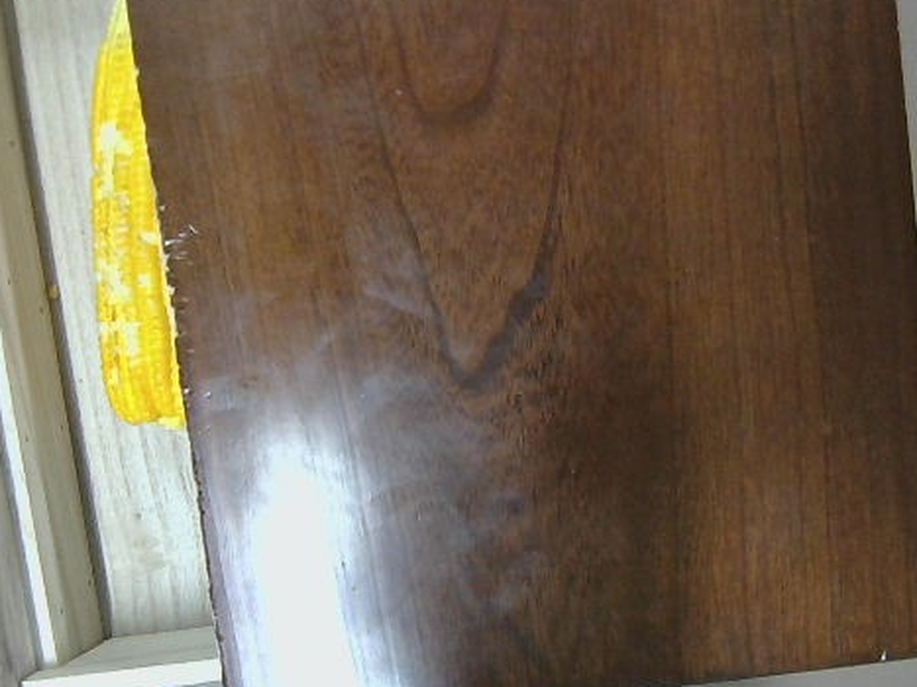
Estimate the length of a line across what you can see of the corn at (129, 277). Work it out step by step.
Physical size ≈ 16.0 cm
Edges: (101, 48), (147, 422)
Size in pixels = √((147 − 101)² + (422 − 48)²) = 377 px
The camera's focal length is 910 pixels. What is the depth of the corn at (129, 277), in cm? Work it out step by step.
Distance = focal length × physical size / size in pixels = 910 × 16.0 / 377 = 38.6 cm
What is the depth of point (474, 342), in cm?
31.8
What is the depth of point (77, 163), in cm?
40.0
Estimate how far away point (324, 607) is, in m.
0.32
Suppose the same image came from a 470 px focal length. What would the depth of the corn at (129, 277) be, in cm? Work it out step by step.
Distance = focal length × physical size / size in pixels = 470 × 16.0 / 377 = 19.9 cm
